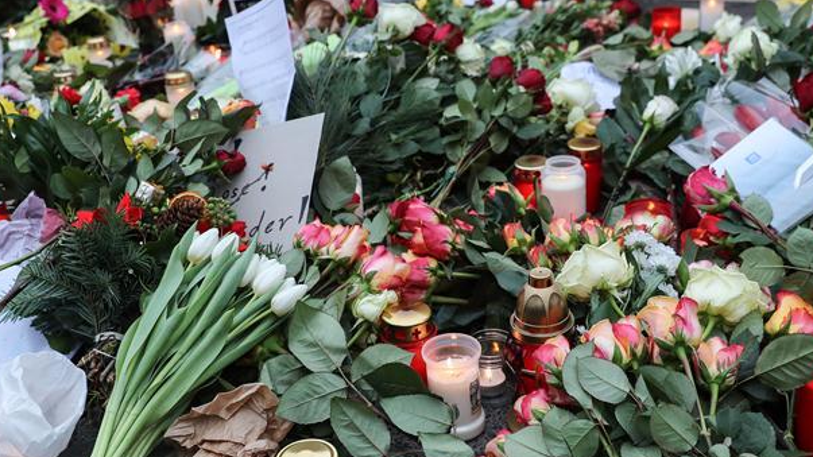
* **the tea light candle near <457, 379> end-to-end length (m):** 0.11
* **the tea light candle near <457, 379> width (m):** 0.05
